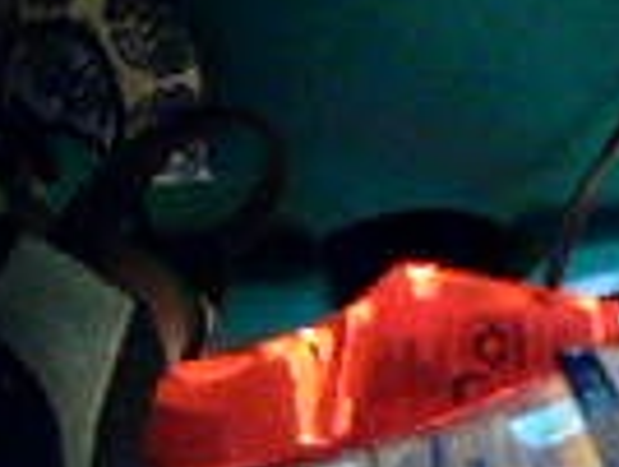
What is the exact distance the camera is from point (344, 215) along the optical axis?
19.1 cm

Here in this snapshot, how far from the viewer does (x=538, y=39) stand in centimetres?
8.9

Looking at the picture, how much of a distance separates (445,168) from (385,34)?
75mm

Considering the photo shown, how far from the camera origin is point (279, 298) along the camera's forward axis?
0.23 meters

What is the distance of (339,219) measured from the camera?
0.20 m

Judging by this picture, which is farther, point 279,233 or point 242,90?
point 279,233

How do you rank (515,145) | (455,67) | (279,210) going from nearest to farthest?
(455,67) → (515,145) → (279,210)

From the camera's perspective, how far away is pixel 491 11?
85mm

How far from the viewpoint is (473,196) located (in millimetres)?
170

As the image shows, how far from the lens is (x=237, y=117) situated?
138mm

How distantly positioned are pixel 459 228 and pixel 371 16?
15.5 centimetres

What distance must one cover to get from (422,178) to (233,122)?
0.287 ft

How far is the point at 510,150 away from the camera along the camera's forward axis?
13.8cm

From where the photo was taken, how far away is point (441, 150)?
144mm

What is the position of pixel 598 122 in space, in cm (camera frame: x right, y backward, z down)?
(12.4, -11.3, -5.0)

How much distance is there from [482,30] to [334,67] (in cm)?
5.1

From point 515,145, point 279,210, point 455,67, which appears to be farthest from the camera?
point 279,210

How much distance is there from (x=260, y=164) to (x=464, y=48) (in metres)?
0.10

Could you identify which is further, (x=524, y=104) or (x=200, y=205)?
(x=200, y=205)

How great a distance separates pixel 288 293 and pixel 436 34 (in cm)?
17.5

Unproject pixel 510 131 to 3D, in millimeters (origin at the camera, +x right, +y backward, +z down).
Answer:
(82, -128, -44)

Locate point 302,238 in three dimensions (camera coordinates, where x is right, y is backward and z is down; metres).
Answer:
(-0.004, -0.213, 0.003)

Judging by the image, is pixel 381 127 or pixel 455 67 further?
pixel 381 127
